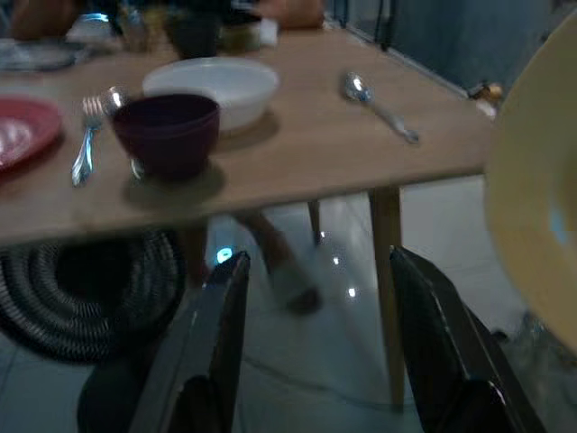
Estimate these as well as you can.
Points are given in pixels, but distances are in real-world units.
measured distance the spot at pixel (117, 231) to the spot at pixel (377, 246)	0.41 meters
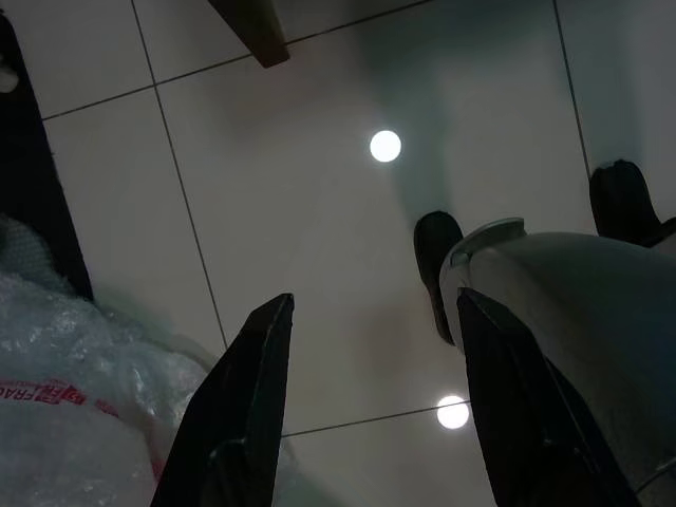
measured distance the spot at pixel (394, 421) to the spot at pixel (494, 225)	0.51 meters
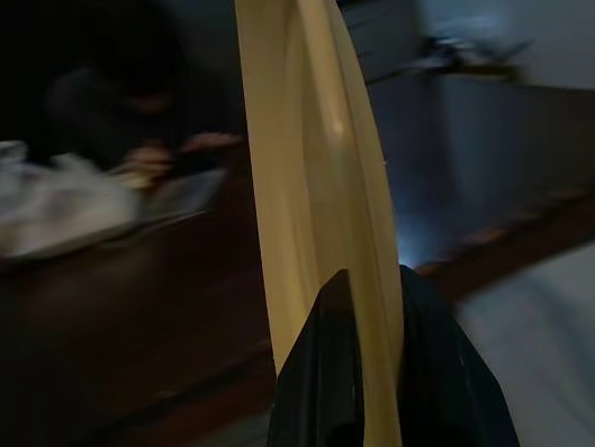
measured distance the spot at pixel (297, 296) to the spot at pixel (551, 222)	0.24 meters
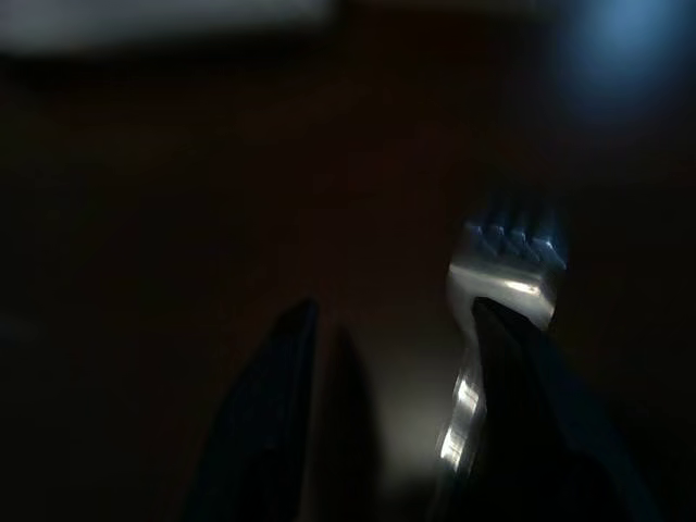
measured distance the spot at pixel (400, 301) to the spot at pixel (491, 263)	0.03 meters
